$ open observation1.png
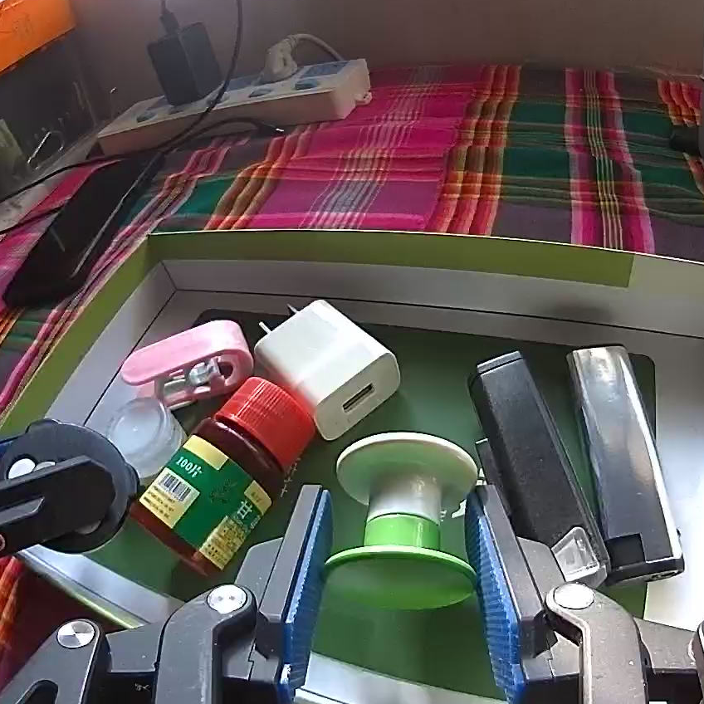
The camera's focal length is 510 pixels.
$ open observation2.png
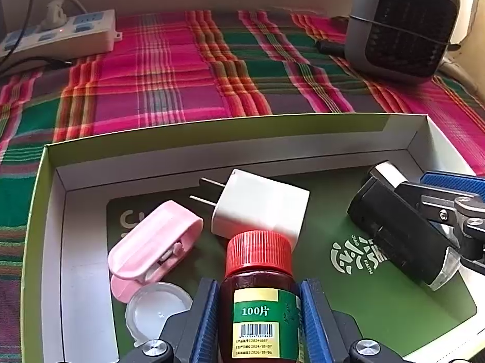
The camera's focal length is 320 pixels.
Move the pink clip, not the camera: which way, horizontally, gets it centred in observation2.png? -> Right
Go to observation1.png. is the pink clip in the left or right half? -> Left
